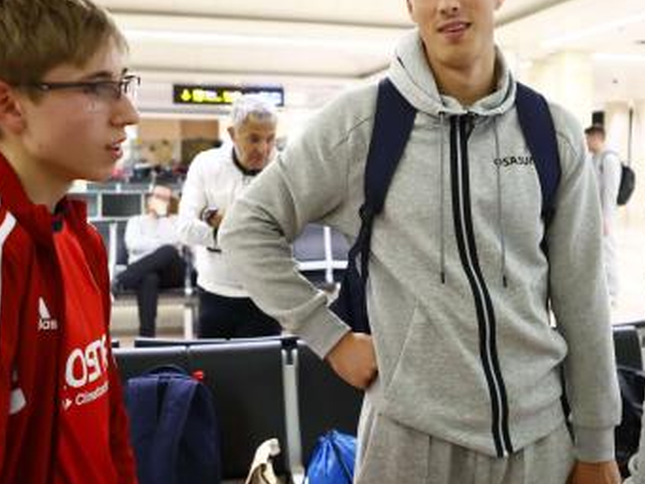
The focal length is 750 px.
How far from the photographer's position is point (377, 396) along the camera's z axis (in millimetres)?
1563

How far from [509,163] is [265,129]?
2475mm

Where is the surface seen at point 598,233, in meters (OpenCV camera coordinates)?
(0.62, -0.02, 1.62)

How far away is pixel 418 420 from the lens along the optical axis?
4.84 feet

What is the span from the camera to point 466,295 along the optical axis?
1.50 meters

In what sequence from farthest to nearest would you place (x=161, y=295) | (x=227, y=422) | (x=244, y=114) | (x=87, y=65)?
(x=161, y=295), (x=244, y=114), (x=227, y=422), (x=87, y=65)

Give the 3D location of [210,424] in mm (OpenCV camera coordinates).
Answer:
(-356, 593, 2494)

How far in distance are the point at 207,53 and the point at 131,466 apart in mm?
15616

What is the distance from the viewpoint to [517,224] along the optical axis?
1538 mm

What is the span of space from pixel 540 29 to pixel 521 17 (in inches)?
24.2

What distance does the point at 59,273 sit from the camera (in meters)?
1.29

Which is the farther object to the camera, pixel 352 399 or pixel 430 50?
pixel 352 399

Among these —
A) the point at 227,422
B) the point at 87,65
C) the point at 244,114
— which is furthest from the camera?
the point at 244,114

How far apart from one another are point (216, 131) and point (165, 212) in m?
33.9

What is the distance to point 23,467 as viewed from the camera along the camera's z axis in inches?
49.2

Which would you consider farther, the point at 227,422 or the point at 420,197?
the point at 227,422

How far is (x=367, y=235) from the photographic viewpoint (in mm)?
1606

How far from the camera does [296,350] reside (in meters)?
2.81

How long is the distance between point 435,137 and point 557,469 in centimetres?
76

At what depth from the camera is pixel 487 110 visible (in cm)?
156

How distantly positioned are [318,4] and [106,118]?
10.9 m

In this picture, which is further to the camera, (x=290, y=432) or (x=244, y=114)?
(x=244, y=114)

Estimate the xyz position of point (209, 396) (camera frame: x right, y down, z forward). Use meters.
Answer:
(-0.37, 0.51, 2.54)
